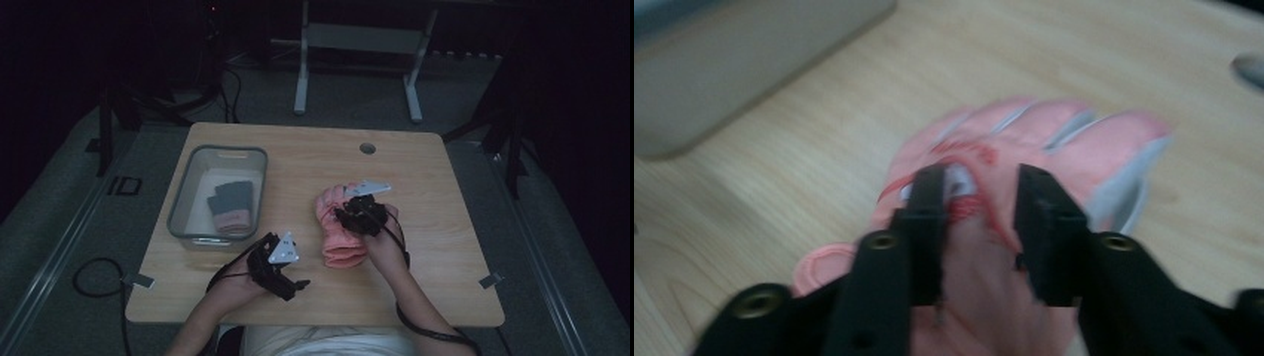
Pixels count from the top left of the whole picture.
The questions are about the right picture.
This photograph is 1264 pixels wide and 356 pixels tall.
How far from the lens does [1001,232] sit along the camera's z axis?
0.122 meters

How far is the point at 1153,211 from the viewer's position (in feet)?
0.670

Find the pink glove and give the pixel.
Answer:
(1050,149)

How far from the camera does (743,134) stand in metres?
0.225

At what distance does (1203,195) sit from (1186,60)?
14.0 centimetres

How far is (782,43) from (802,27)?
2.0 cm

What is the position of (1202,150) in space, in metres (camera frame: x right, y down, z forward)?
(0.183, -0.020, 0.231)

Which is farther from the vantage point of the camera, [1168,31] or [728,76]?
[1168,31]

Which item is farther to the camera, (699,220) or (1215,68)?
(1215,68)

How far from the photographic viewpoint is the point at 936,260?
0.249 ft

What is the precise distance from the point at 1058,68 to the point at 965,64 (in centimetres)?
7.9

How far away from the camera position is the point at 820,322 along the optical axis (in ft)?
0.203

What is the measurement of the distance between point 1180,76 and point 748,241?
344mm

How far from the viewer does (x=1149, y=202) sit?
0.207 m

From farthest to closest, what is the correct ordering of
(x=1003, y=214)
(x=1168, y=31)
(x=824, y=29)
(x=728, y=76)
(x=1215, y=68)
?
(x=1168, y=31) → (x=1215, y=68) → (x=824, y=29) → (x=728, y=76) → (x=1003, y=214)

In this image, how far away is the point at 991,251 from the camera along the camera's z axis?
121 millimetres

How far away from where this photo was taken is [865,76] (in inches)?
10.14

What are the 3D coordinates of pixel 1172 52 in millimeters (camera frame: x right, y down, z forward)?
(199, -111, 285)
